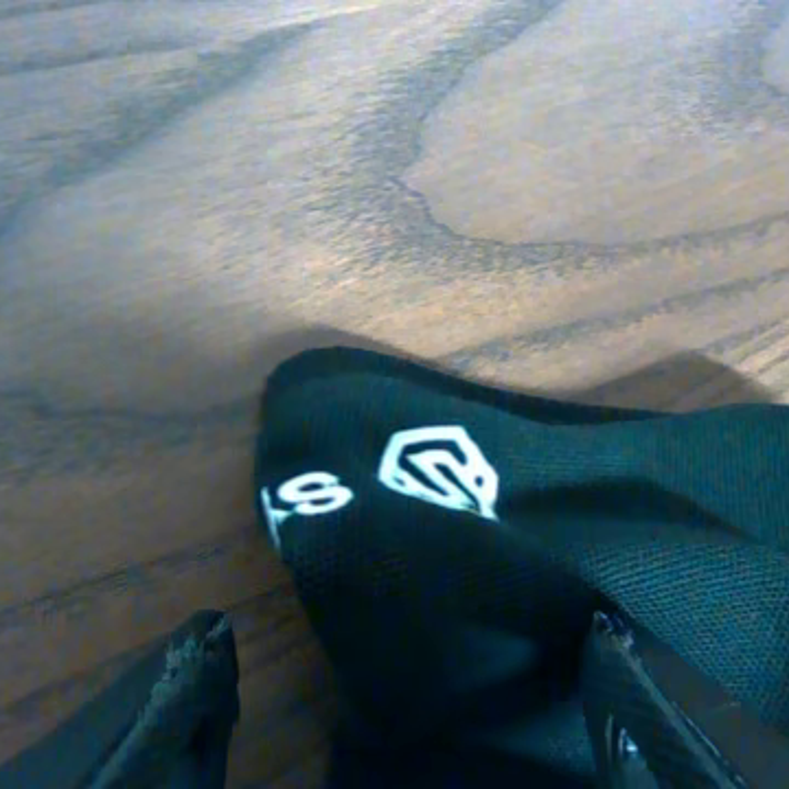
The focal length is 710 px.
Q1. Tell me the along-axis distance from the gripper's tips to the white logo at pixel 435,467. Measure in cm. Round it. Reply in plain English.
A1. Ignoring sideways offset, the white logo at pixel 435,467 is ahead of the fingertips along the gripper's axis by 2cm.

